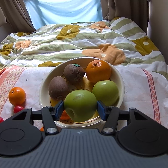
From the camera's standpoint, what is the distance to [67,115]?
0.177m

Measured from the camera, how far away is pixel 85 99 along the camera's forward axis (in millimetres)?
119

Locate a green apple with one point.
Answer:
(80, 105)

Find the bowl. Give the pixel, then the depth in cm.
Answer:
(121,82), 19.8 cm

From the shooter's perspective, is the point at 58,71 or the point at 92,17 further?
the point at 92,17

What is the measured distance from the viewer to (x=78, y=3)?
96.7 centimetres

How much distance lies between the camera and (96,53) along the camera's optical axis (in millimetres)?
583

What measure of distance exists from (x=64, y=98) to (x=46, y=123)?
5.66 inches

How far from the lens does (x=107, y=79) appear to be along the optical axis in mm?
213

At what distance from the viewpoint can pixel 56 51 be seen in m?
0.712

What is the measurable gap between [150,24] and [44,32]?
131.3cm

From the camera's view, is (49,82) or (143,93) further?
(49,82)

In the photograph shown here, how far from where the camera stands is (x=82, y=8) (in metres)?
1.027

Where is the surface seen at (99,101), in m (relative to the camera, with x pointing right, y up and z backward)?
(0.021, -0.024, -0.127)

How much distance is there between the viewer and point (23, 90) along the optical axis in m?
0.237

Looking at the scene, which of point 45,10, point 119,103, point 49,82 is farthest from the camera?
point 45,10

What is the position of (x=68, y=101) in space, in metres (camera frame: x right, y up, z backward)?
(-0.020, -0.022, -0.121)

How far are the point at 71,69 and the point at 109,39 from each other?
55.4 centimetres

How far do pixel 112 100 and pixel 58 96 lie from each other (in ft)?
0.365
